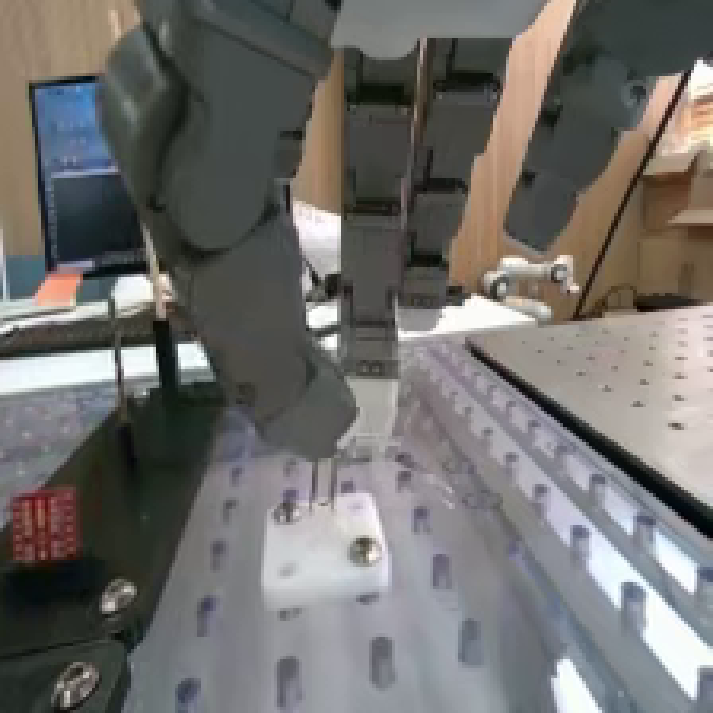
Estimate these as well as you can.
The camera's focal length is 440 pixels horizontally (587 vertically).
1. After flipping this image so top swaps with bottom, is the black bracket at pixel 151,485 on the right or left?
left
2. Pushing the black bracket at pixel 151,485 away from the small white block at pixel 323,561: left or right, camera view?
left
